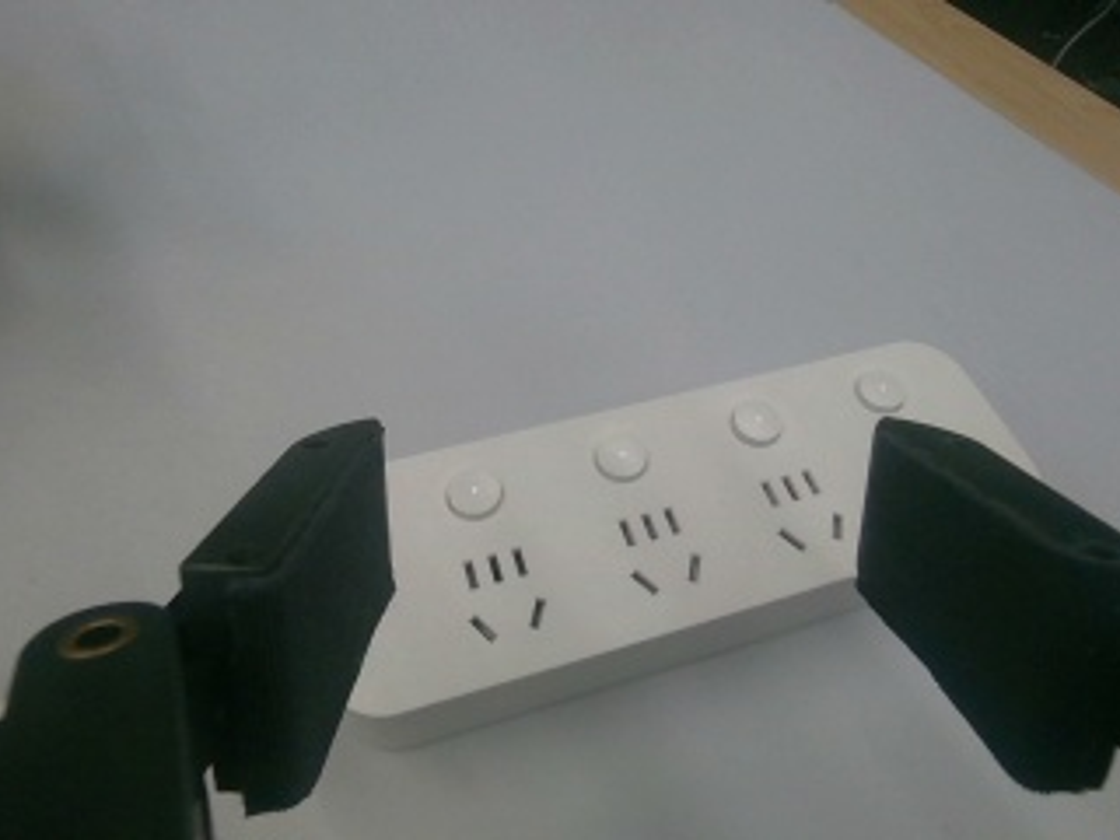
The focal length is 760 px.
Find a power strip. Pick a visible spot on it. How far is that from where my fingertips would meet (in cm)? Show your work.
Where the fingertips would meet: pixel (601, 464), depth: about 11.2 cm
Power strip: pixel (628, 537), depth: about 20.0 cm
Forward = object depth - fingertip depth = 20.0 - 11.2 = 8.8 cm
Right of the fingertips: about 1.4 cm
Down from the fingertips: about 2.4 cm
Total distance = sqrt(forward^2 + right^2 + down^2) = sqrt(8.8^2 + 1.4^2 + 2.4^2) = 9.2 cm
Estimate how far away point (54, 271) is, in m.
0.287
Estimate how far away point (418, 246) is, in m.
0.304
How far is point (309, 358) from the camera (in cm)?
26.9
